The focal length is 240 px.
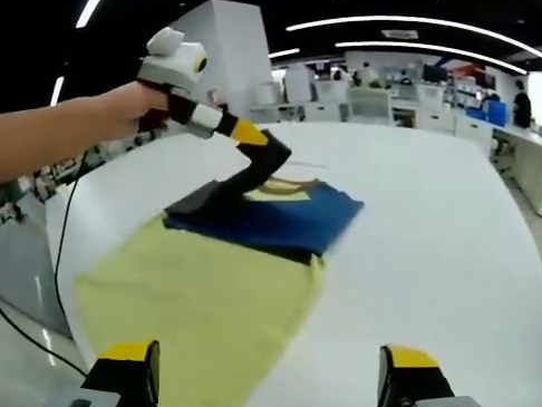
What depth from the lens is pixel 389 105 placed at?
1.867 metres

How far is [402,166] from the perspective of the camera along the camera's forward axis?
19.00 inches

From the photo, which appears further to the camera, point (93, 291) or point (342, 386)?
point (93, 291)

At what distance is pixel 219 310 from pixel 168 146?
1.241 meters

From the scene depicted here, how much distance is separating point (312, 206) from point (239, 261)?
0.481ft

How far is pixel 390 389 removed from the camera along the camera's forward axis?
56mm

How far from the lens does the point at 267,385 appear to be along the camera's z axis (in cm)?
13.8

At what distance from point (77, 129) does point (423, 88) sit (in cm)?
244.6

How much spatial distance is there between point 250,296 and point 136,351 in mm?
159

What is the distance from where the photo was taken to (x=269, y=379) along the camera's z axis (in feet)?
0.466

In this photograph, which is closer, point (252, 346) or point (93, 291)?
point (252, 346)

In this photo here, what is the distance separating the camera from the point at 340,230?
0.298m

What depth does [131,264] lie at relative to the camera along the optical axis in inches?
11.97

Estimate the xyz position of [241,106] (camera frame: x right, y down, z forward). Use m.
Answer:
(-0.373, -1.288, 2.922)

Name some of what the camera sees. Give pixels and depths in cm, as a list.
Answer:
- dark sleeve (195, 204): 43.0 cm
- yellow hem (107, 323): 20.3 cm
- white table (451, 240): 24.5 cm

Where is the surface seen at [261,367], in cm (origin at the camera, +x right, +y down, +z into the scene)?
(-0.6, 12.7, 15.3)

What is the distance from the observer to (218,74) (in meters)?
2.742

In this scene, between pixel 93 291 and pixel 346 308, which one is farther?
pixel 93 291
